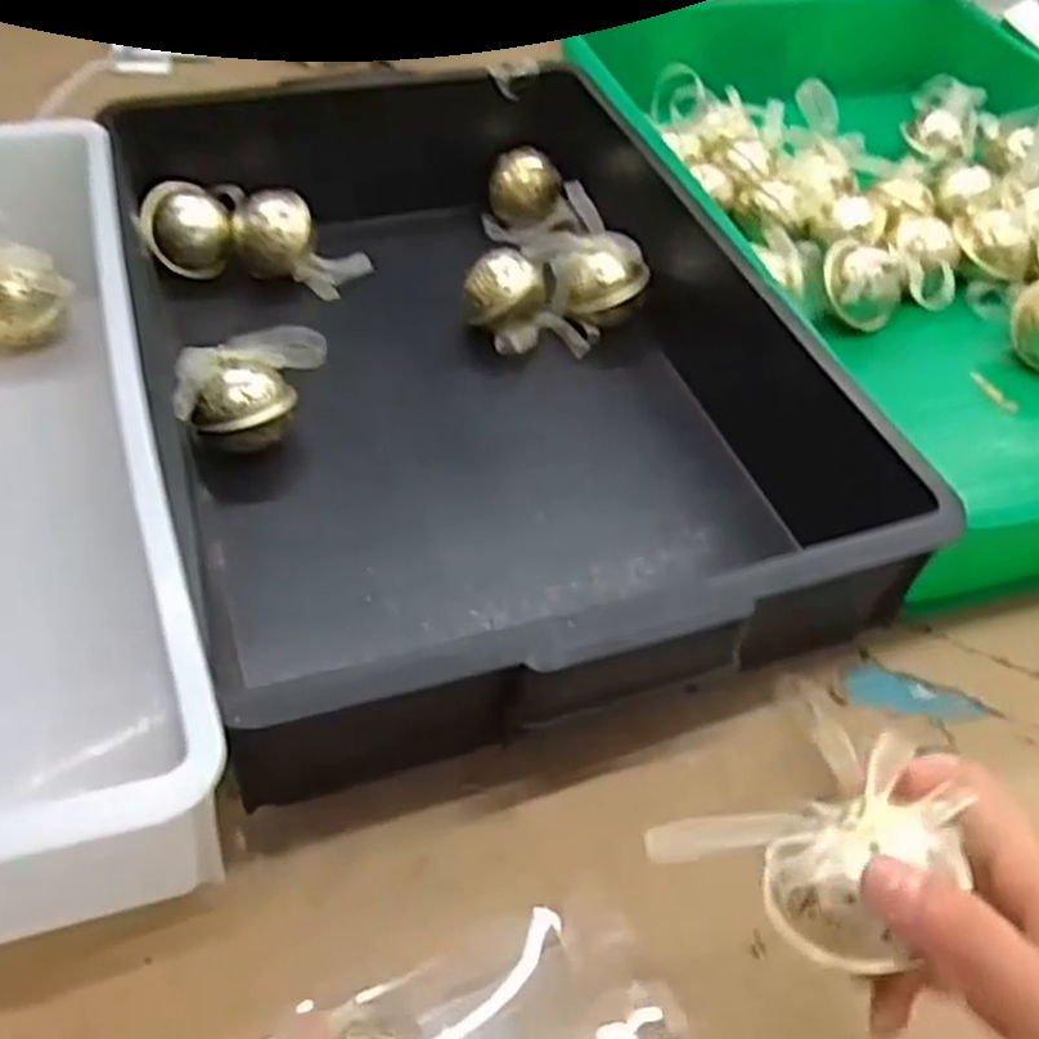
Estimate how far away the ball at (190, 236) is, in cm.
68.1
